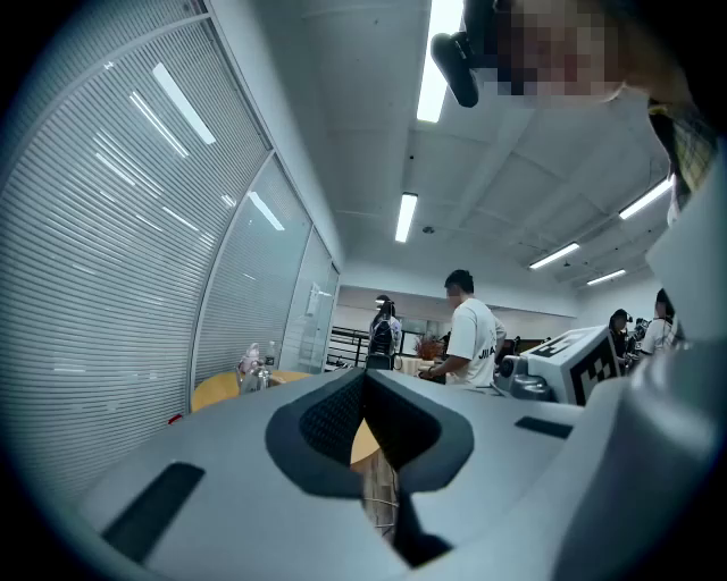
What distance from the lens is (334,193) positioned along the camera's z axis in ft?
8.652

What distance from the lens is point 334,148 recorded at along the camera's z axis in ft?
7.150

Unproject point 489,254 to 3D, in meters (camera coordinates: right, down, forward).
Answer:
(3.560, -0.963, 4.228)

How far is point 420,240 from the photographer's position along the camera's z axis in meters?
4.242

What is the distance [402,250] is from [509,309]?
3579 mm

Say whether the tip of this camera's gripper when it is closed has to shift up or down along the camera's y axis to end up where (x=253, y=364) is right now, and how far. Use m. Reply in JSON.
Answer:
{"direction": "down", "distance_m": 0.436}

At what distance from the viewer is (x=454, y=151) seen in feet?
6.378

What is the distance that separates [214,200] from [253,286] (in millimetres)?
691

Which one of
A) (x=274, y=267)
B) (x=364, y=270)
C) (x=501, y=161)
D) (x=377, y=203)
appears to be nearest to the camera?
(x=274, y=267)

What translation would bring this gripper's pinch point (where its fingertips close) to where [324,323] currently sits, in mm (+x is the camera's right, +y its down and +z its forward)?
(-804, 661, 3234)

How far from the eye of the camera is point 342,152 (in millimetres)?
2261

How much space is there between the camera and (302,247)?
1945mm

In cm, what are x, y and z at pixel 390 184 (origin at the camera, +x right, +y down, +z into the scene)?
(46.6, -186.8, 278.3)

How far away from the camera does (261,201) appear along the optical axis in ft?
3.637

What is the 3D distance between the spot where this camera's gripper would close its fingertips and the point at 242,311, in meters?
1.354

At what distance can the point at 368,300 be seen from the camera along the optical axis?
5.757 m

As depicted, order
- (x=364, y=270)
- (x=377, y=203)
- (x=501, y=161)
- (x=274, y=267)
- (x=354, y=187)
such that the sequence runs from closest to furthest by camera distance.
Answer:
(x=274, y=267)
(x=501, y=161)
(x=354, y=187)
(x=377, y=203)
(x=364, y=270)

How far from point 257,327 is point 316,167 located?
192.5 cm

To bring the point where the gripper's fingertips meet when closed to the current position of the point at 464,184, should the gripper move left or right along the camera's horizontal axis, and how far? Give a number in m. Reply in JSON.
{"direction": "right", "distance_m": 1.716}

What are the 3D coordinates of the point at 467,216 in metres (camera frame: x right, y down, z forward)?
(2.178, -1.529, 3.151)

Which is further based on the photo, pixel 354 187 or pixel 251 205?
pixel 354 187

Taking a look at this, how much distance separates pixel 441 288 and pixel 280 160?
4.096m

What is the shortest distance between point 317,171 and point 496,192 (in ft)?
9.847

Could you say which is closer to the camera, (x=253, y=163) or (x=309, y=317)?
(x=253, y=163)

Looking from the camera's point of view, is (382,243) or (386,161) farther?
(382,243)

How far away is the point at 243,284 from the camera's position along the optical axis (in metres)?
1.097

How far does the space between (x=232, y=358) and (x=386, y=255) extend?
12.598 ft
